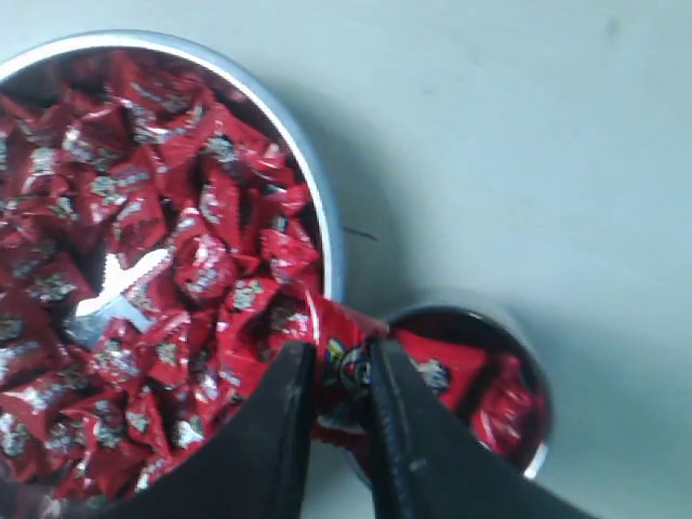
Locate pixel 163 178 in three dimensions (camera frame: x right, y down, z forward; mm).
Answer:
(-82, -26, 242)

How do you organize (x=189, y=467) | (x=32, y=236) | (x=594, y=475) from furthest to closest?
(x=32, y=236) > (x=594, y=475) > (x=189, y=467)

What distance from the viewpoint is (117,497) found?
24.5 cm

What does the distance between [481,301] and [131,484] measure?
180 mm

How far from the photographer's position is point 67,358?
0.261 m

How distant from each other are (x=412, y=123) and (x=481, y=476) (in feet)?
0.653

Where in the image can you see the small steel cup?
(476, 373)

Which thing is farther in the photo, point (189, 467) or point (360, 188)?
point (360, 188)

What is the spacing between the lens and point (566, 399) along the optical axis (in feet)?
0.756

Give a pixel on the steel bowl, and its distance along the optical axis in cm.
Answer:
(330, 231), 21.4 cm

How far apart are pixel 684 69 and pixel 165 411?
0.273 m

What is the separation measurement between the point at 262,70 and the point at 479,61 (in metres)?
0.104

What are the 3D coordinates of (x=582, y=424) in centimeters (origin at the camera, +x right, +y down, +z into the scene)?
(10.1, 8.0, 22.9)

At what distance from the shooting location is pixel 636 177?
230 mm

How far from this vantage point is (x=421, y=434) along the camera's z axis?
0.079 meters

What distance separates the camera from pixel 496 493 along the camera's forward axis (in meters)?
0.064

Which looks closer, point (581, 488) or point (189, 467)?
point (189, 467)

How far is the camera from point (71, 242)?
26.3cm

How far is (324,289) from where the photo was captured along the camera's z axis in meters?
0.217
